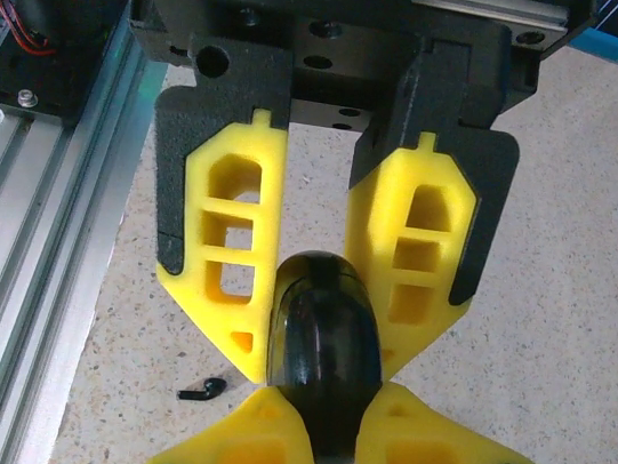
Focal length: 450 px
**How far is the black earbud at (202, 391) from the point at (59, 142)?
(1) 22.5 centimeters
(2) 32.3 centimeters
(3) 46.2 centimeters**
(1)

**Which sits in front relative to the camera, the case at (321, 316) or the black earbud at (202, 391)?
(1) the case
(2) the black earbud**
(1)

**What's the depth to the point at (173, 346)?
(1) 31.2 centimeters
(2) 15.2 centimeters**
(1)

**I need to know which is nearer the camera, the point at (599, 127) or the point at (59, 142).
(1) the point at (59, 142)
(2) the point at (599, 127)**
(1)

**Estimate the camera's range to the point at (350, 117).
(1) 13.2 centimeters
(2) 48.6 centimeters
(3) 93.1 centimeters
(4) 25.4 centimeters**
(1)

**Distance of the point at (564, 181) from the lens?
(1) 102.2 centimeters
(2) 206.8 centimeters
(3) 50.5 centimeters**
(3)

